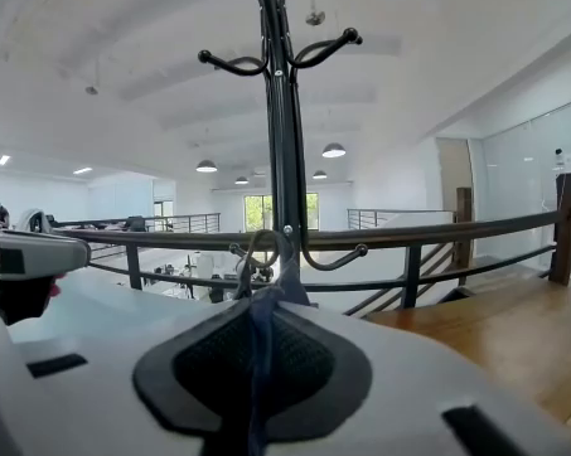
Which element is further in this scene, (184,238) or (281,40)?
(184,238)

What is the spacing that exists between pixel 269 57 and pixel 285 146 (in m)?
0.165

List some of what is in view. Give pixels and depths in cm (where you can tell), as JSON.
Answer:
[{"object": "stand", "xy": [282, 119], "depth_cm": 25.1}, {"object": "low hook", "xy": [235, 248], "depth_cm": 36.1}, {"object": "thin blue strap", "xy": [257, 325]}]

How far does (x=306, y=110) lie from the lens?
3888 millimetres

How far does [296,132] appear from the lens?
0.268 metres

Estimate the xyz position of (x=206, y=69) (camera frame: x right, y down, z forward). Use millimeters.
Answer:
(-1288, -2711, 2416)

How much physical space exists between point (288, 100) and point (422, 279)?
858mm

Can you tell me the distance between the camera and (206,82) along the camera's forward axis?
2717 mm

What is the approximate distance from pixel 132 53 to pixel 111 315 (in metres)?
3.501

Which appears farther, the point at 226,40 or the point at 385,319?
the point at 226,40

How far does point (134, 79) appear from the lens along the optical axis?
2.088m

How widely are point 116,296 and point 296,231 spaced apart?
92.0 centimetres

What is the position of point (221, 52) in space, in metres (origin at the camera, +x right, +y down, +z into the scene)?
(-0.912, -2.724, 2.111)

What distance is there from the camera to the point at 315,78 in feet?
9.497

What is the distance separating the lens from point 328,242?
781 mm

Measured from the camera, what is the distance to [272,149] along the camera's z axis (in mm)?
271

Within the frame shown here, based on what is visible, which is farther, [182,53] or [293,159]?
[182,53]

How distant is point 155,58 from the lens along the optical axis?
6.061ft
